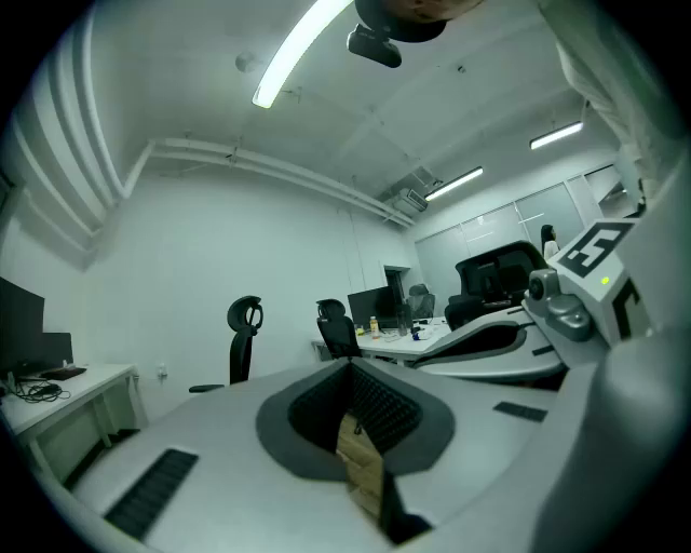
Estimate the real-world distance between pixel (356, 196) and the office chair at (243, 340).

Estimated: 258 centimeters.

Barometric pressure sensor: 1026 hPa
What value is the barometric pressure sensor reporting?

The barometric pressure sensor is reporting 1026 hPa.

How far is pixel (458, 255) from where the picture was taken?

I'd estimate 292 centimeters.

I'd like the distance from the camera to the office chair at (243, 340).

Looks like 53 centimeters.

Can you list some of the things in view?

In view are desks, black chairs, monitors, ceiling lights, a person with dark hair, and a pale gripper with a black-and-white marker block.

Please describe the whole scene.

A wide fisheye view shows a pale gripper with dark pads in the foreground, with a brown, cardboard-like object visible through its central opening. Behind it are white desks with monitors and black chairs, and a person with dark hair stands near the glass panels on the right. Bright tube lights and pipes run along the ceiling.

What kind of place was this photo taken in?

It was taken indoors, in an office with white walls.

